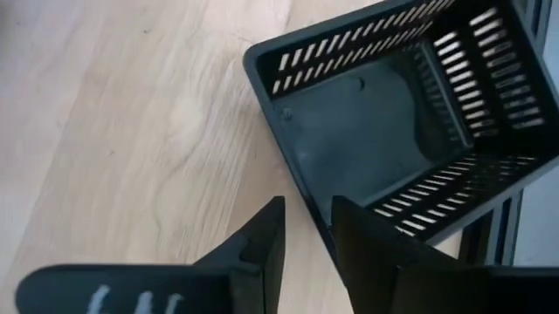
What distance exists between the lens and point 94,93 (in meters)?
0.144

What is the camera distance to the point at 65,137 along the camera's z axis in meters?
0.139

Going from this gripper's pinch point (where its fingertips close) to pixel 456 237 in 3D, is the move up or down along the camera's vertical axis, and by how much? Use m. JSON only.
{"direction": "down", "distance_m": 0.034}

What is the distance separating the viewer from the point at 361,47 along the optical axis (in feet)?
0.490

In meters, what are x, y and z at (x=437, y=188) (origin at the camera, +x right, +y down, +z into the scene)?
(0.092, 0.017, 0.161)

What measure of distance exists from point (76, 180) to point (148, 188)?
0.111ft

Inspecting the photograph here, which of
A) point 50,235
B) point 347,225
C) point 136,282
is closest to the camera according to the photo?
point 136,282

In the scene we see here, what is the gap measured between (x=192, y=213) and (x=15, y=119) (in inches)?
3.75

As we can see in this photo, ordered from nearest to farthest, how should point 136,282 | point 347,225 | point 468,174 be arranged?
point 136,282 → point 347,225 → point 468,174

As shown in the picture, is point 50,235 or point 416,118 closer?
point 50,235

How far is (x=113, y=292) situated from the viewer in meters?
0.036

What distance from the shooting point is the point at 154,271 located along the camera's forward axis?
35mm

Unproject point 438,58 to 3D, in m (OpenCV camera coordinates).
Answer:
(0.108, -0.067, 0.187)

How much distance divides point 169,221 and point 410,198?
134 mm

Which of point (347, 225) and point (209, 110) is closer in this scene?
point (347, 225)

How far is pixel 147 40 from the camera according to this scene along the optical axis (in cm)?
15.3

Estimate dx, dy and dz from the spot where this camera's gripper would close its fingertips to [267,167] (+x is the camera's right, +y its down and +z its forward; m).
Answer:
(-0.016, -0.014, 0.052)

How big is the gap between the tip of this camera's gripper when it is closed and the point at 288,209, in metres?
0.054

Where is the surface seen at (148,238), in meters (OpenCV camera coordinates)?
(-0.066, 0.041, 0.144)

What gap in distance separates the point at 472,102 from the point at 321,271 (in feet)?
0.475

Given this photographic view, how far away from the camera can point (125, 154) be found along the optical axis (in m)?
0.145

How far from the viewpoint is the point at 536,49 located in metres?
0.146

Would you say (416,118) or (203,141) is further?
(416,118)

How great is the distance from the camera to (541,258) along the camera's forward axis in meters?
0.194

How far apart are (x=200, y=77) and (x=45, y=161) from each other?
0.087m

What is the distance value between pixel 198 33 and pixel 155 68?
0.032 metres

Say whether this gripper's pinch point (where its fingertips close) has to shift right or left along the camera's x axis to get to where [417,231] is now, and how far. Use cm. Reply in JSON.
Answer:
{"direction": "right", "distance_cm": 5.3}
